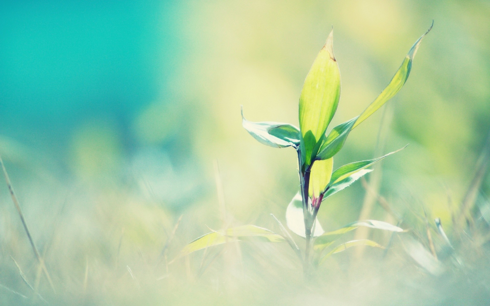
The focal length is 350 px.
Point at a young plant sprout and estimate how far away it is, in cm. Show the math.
Position in the image: (315, 160)
Opposite edges: (280, 241), (432, 21)
Apparent size = √((432 − 280)² + (241 − 21)²) = 267 px
Actual size ≈ 14.8 cm
Distance = focal length × actual size / apparent size = 350 × 14.8 / 267 = 19.4 cm
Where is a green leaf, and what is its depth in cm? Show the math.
Position in the image: (319, 98)
Opposite edges: (306, 163), (332, 30)
Apparent size = √((332 − 306)² + (163 − 30)²) = 136 px
Actual size ≈ 7.1 cm
Distance = focal length × actual size / apparent size = 350 × 7.1 / 136 = 18.3 cm
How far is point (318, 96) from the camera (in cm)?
18.2
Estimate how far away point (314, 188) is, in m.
0.21
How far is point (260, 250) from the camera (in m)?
0.22
